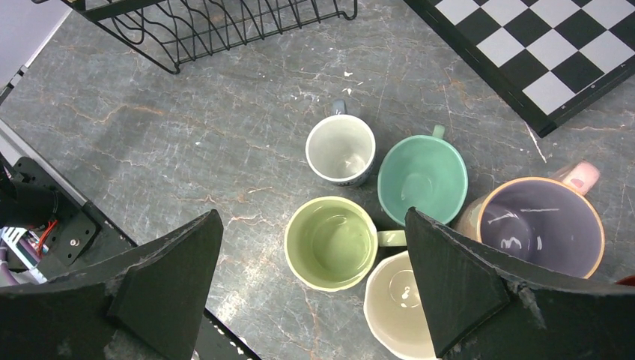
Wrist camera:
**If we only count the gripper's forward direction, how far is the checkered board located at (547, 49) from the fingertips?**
10 in.

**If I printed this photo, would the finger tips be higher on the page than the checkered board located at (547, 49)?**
No.

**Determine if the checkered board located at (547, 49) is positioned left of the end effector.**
No

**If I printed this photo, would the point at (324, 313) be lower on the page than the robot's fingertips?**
Yes.

